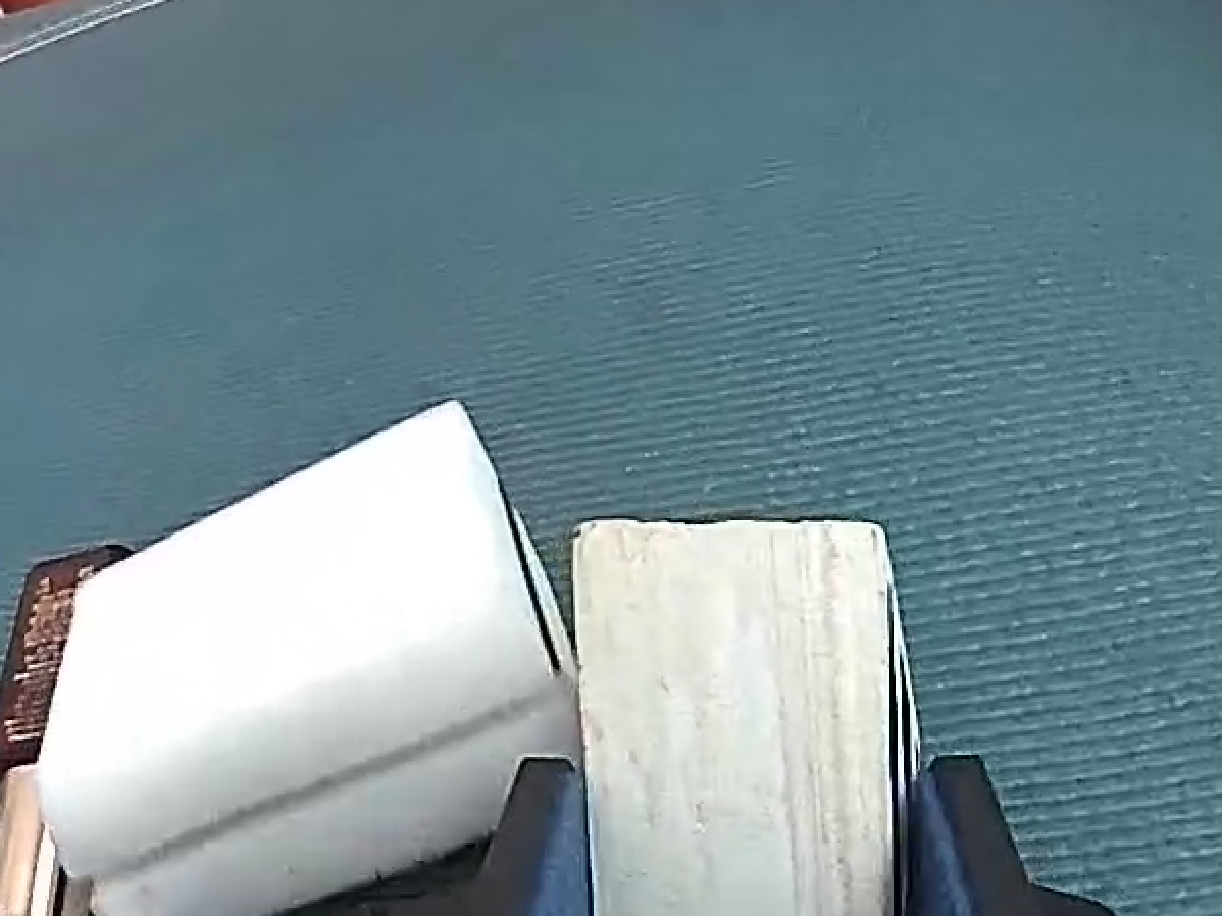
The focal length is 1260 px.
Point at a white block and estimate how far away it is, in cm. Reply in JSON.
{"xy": [741, 794], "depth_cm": 11.3}
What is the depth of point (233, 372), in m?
0.22
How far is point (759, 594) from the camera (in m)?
0.11
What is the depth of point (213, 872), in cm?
12.6
